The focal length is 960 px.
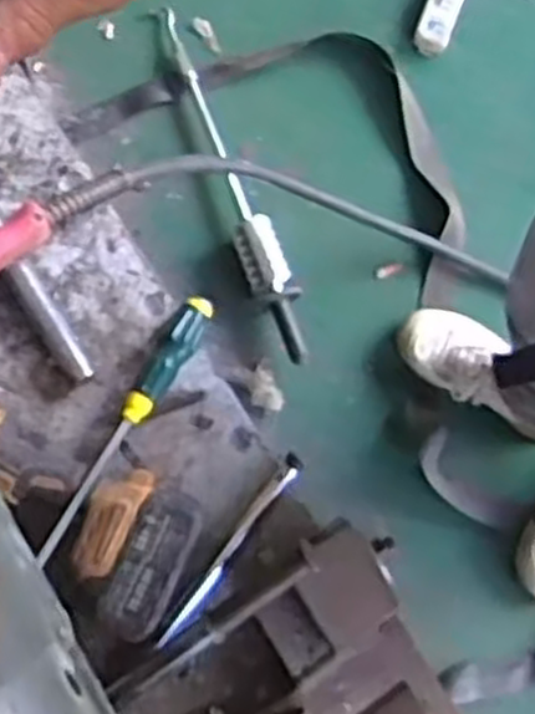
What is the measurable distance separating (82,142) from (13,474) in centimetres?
78.3

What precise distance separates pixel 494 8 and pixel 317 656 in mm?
1119

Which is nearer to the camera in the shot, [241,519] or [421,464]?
[241,519]

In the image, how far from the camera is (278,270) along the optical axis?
4.655 feet

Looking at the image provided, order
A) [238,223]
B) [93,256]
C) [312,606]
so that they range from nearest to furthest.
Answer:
1. [312,606]
2. [93,256]
3. [238,223]

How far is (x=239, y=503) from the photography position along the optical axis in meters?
0.894

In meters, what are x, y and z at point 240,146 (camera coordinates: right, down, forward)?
(-0.041, -0.323, 1.438)

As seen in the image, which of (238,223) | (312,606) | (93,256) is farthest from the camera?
(238,223)

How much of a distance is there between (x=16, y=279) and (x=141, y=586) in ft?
0.984

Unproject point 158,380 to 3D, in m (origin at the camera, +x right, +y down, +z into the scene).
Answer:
(-0.098, 0.018, 0.869)

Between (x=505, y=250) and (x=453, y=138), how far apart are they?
0.649 feet

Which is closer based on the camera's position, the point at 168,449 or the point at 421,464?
the point at 168,449

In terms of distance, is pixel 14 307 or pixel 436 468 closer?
pixel 14 307

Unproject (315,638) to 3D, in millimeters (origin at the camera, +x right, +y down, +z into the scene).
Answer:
(39, 229, 853)

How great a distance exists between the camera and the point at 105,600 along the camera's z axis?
0.810 m

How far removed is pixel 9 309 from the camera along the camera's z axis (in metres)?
0.905

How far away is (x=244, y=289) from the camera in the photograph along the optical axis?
4.884 feet

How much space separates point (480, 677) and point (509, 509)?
0.742ft

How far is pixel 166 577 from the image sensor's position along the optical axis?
81.8 cm

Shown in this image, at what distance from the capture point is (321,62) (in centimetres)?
150.4

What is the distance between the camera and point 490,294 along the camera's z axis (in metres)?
1.489

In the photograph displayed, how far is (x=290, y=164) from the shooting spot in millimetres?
1455

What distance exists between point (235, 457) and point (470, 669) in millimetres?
695
